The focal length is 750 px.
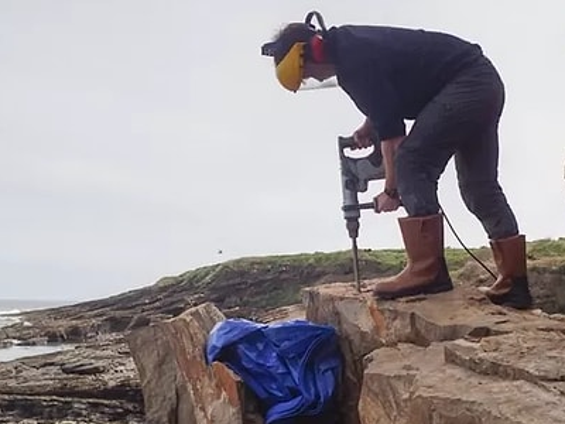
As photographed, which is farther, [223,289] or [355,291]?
[223,289]

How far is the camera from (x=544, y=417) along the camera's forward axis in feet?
8.13

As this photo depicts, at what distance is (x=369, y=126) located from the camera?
17.7 feet

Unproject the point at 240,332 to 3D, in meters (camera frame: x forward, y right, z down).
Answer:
(4.76, -0.26, 0.77)

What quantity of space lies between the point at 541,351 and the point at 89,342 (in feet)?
109

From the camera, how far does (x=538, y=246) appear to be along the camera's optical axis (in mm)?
27338

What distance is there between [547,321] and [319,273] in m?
38.2

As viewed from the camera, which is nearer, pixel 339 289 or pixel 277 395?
pixel 277 395

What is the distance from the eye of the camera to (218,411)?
449 centimetres

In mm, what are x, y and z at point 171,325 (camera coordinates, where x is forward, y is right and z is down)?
(5468, -806, 829)

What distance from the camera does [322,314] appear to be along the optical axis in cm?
542

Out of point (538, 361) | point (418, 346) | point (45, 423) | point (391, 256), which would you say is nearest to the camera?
point (538, 361)

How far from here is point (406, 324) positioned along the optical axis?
176 inches

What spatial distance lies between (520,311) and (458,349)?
4.54 feet

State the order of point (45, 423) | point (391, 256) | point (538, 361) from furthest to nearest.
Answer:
point (391, 256), point (45, 423), point (538, 361)

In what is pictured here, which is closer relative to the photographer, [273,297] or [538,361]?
[538,361]

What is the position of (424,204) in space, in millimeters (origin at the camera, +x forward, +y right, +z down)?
(4728, 902, -49)

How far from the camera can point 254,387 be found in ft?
14.6

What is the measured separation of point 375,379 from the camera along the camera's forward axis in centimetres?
375

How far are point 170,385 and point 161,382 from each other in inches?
3.3

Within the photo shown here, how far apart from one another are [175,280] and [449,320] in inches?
2014

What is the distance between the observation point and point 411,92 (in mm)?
4969

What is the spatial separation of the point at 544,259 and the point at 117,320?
2798 cm
